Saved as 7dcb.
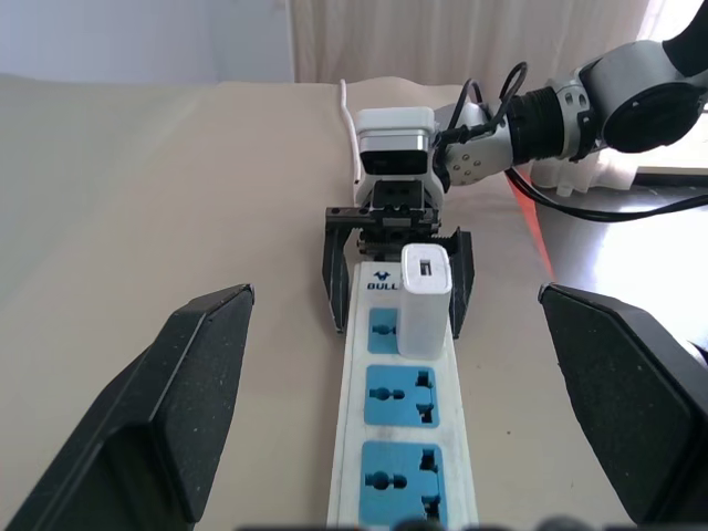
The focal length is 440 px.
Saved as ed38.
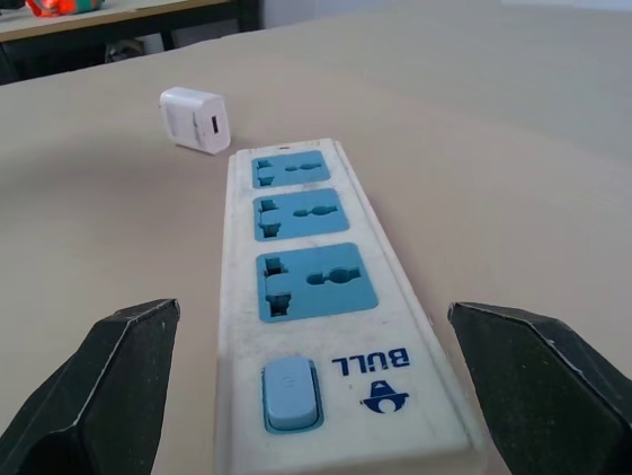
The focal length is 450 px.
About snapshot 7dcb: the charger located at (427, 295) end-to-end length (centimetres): 5.7
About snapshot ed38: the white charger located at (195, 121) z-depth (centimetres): 31.1
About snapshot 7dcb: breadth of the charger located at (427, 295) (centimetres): 2.2
